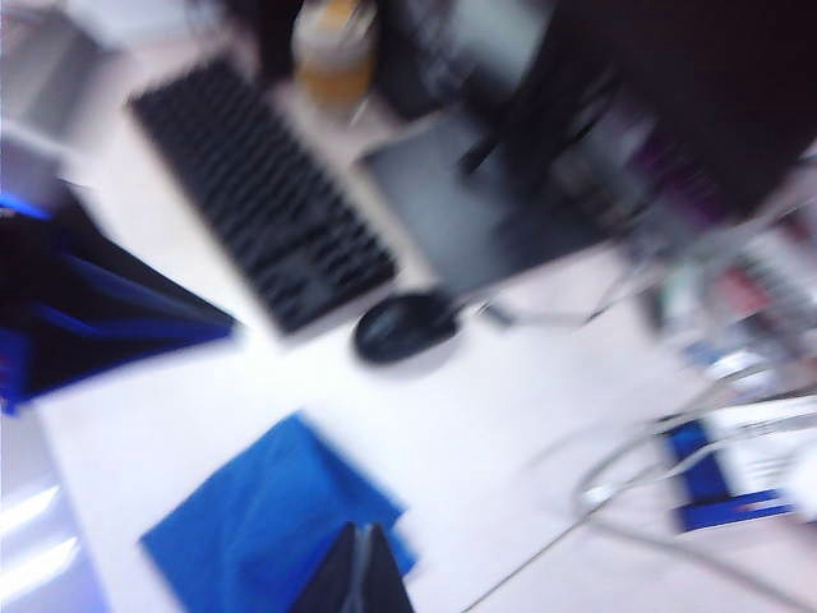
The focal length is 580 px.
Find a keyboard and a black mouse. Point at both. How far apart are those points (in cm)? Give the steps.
Keyboard: pixel (261, 193), depth ≈ 60.2 cm
Black mouse: pixel (405, 327), depth ≈ 54.0 cm
Difference in the image plane ≈ 20.3 cm
Depth difference = 60.2 - 54.0 = 6.2 cm
Straight-line distance = sqrt(difference in the image plane^2 + depth difference^2) = sqrt(20.3^2 + 6.2^2) = 21.2 cm
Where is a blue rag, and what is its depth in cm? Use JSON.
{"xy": [261, 524], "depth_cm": 40.4}
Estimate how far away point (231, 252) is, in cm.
57.0
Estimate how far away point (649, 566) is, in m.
0.481
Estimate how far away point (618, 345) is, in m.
0.592
